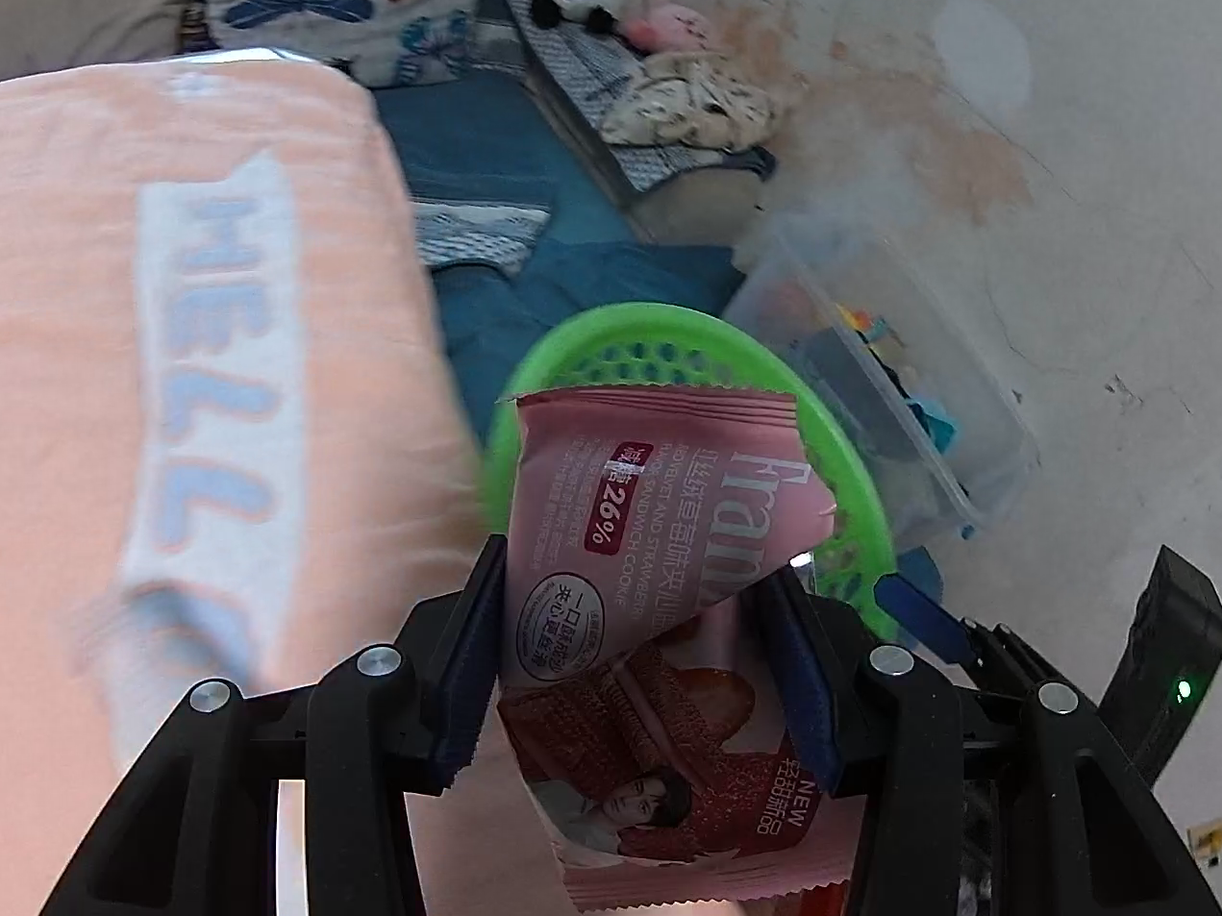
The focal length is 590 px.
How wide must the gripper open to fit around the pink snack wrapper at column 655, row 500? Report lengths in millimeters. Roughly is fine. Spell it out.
fifty-five millimetres
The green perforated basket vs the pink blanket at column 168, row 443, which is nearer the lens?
the pink blanket
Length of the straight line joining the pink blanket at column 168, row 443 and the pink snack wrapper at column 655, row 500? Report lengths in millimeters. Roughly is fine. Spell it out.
two hundred ten millimetres
